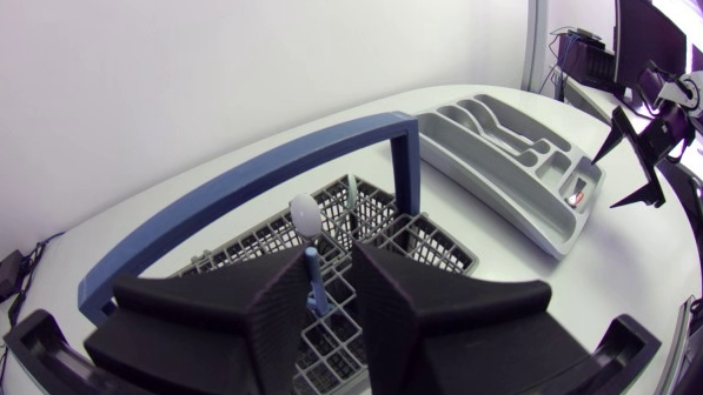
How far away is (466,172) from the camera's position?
0.36m

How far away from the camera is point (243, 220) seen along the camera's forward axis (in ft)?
1.27

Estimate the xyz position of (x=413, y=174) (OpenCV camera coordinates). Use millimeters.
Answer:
(43, -15, 179)

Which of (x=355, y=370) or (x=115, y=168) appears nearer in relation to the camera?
(x=355, y=370)

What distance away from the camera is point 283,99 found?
0.56 metres

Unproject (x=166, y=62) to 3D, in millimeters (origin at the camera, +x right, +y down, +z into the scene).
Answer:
(-353, -255, 373)

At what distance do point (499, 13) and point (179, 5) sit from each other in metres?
1.09

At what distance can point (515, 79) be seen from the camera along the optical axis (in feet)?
3.40

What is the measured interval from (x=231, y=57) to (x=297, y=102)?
7.55 inches

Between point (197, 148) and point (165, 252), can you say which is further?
point (197, 148)

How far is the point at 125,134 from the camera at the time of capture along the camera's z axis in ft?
1.29

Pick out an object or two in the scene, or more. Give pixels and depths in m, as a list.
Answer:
- spoon (306, 215): 0.193 m

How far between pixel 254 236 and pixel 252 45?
43.6 cm

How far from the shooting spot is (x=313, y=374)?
0.418 feet

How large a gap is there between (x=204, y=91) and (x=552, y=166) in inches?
27.55

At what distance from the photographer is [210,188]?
97 millimetres

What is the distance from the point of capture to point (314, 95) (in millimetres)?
599

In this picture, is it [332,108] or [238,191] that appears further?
[332,108]
